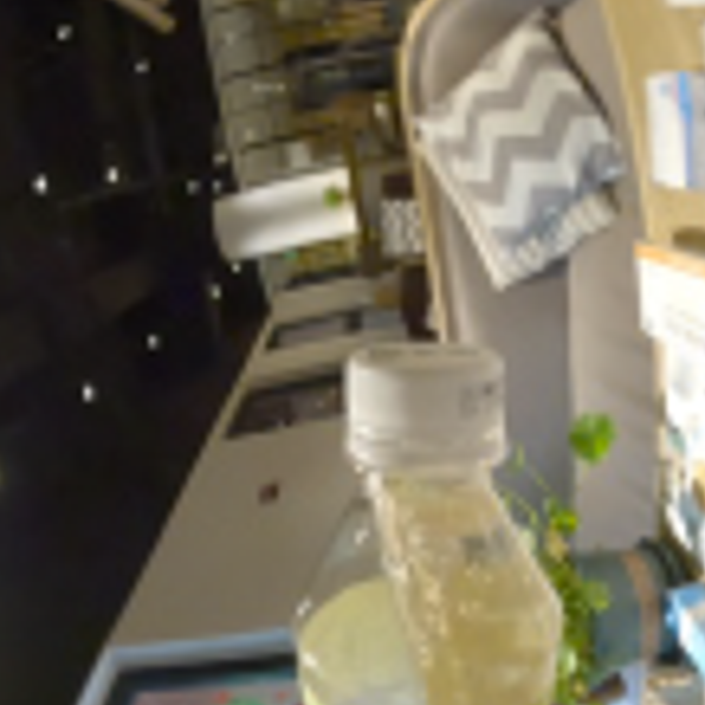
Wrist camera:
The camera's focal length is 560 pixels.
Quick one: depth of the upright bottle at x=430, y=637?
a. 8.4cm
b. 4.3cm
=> a
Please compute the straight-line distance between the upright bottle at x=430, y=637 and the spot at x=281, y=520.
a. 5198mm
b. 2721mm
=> b
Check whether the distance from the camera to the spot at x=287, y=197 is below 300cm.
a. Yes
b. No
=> b
